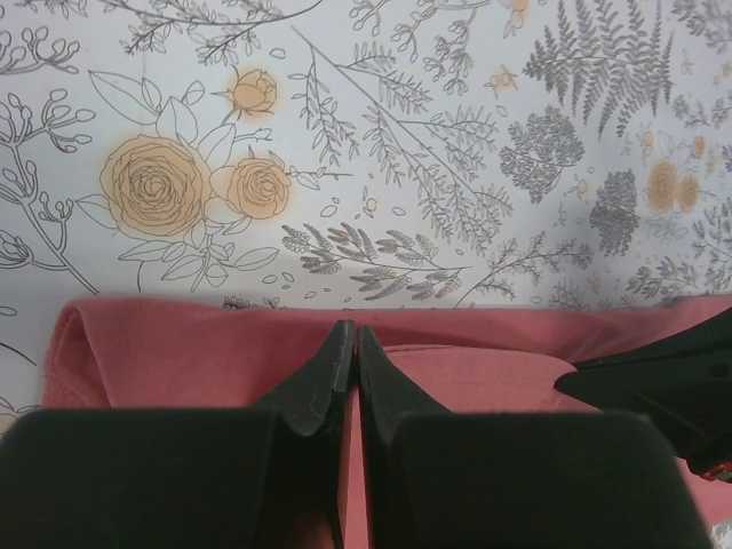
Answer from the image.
What's the z-distance of the spot at (103, 31) from the camera?
1: 158 millimeters 2: 95 millimeters
1
Relative to the camera, is the spot at (309, 230) farther off than the spot at (718, 236)?
1: No 2: Yes
1
Checking: how far is the spot at (184, 390) from my camera right now?
1: 345 millimeters 2: 674 millimeters 3: 177 millimeters
3
